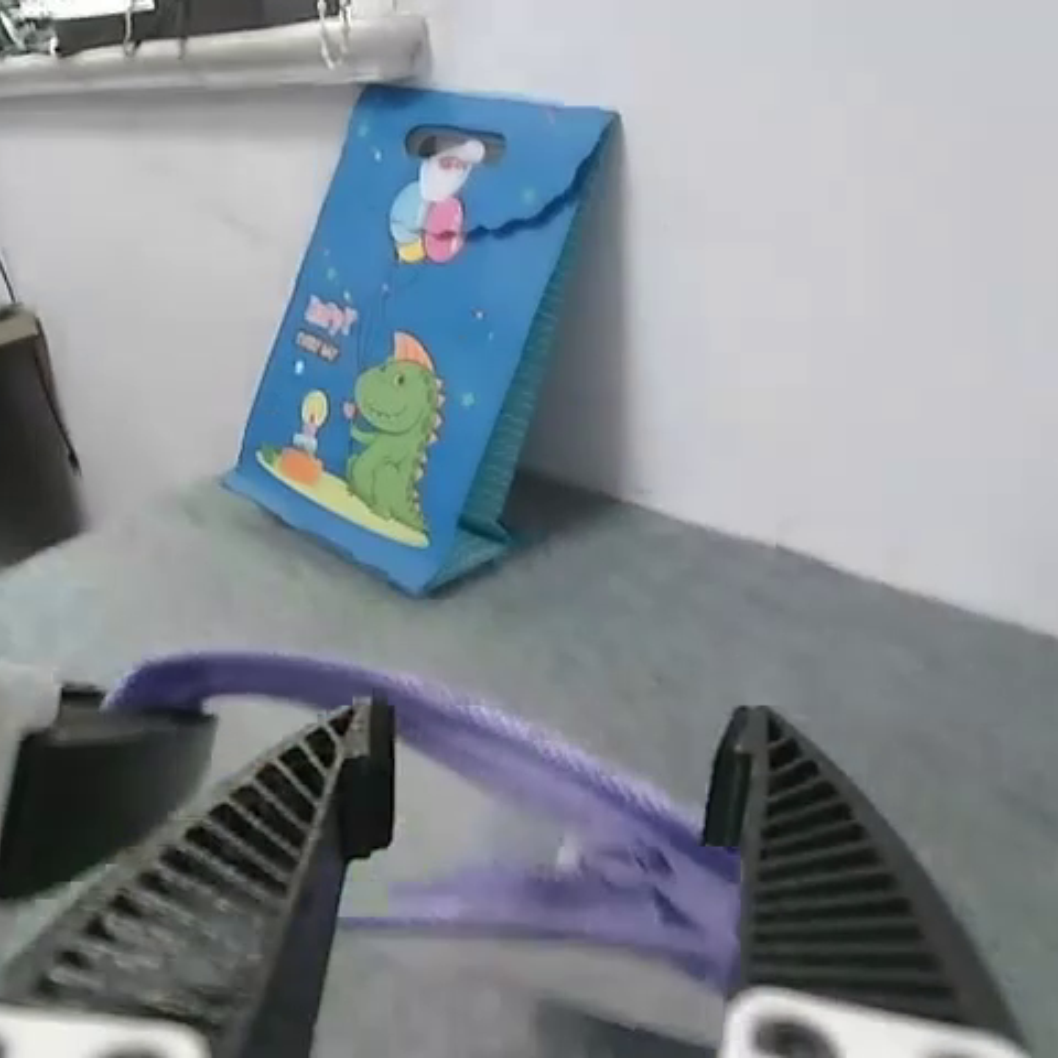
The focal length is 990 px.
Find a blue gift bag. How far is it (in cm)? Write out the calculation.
Location: (417, 331)
Edges: (352, 559), (480, 96)
Apparent span = sqrt((480 - 352)^2 + (559 - 96)^2) = 480 px
Real span ≈ 27.0 cm
Depth = focal length * real span / apparent span = 990 * 27.0 / 480 = 55.7 cm
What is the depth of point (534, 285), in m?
0.512
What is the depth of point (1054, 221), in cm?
38.8
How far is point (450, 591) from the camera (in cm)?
53.2
